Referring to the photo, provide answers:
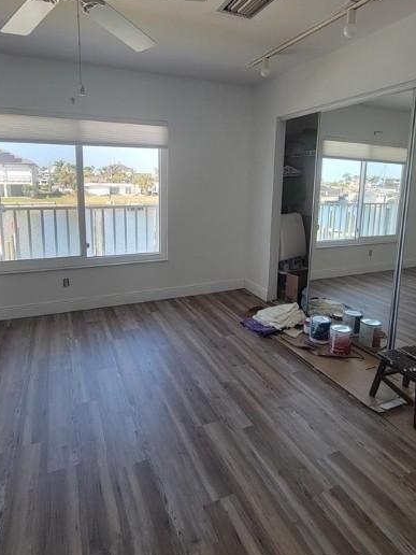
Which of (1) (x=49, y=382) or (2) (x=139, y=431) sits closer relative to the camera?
(2) (x=139, y=431)

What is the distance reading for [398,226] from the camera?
273cm

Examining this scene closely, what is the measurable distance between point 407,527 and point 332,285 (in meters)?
2.44

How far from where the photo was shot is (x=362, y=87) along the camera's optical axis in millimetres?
2599

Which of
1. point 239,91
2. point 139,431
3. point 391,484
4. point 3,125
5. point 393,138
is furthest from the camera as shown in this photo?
point 239,91

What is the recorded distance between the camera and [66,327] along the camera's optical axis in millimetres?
3568

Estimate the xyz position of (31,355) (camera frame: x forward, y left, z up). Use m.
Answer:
(3.04, 1.53, -0.65)

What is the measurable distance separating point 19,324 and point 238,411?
2526 millimetres

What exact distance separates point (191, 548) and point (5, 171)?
3520 mm

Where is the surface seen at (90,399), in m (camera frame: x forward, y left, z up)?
(2.50, 0.82, -0.83)

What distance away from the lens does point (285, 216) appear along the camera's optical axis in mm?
4103

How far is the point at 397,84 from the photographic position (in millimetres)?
2335

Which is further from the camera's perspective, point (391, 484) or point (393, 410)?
point (393, 410)

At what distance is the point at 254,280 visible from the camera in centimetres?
456

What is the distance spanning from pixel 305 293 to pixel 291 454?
217 cm

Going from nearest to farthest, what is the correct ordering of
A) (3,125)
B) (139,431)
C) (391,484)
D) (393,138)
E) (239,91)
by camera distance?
1. (391,484)
2. (139,431)
3. (393,138)
4. (3,125)
5. (239,91)

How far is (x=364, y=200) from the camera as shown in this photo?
10.4ft

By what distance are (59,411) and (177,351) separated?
1.07 m

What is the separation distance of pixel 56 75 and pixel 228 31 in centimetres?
191

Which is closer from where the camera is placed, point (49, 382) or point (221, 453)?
point (221, 453)

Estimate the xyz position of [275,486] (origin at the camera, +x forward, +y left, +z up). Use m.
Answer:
(1.86, -0.35, -1.04)

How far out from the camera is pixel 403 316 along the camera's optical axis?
2.90 meters

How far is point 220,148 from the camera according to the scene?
410 centimetres
